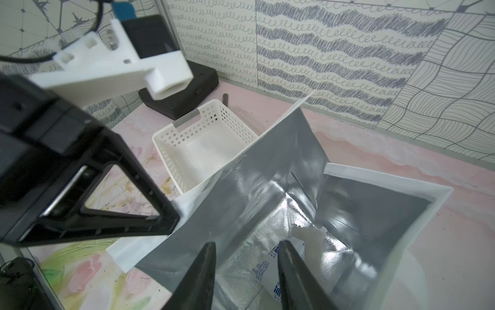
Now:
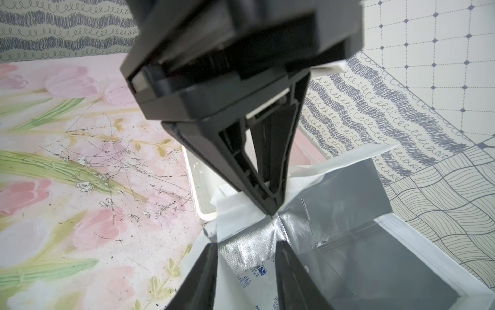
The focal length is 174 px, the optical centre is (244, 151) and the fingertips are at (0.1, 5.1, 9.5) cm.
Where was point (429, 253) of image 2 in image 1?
[382, 178]
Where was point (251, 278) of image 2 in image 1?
[269, 261]
